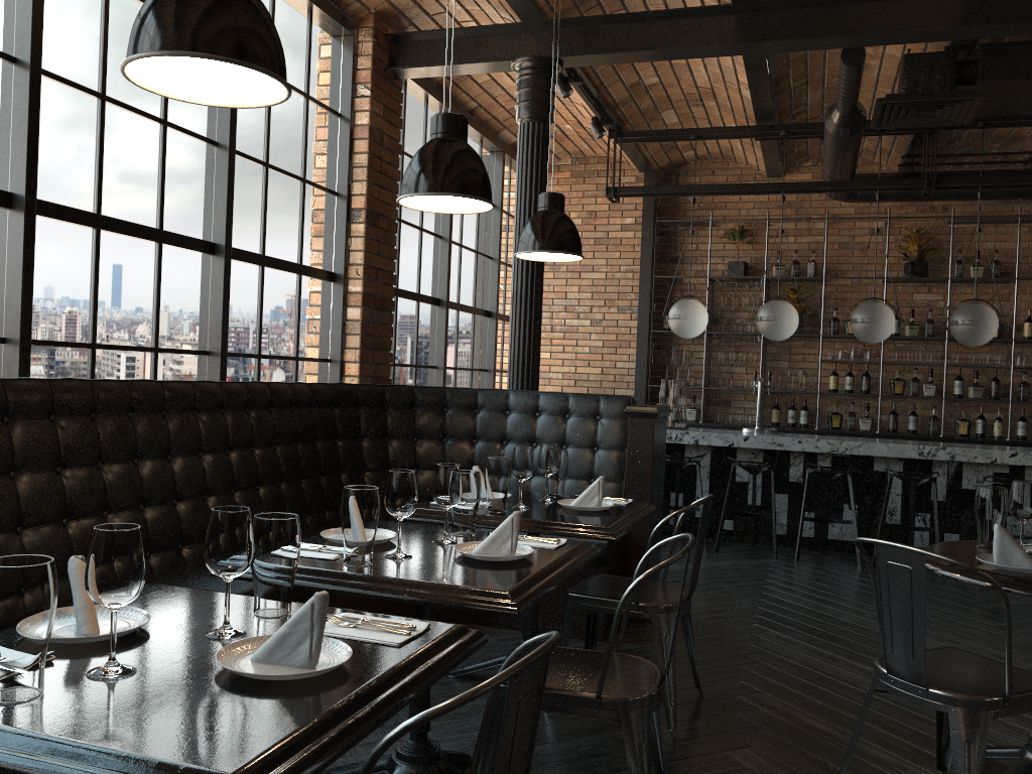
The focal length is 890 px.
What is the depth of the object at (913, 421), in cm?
872.3
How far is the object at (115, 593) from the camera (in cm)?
148.6
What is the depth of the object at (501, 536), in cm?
260.4
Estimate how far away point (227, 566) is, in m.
1.68
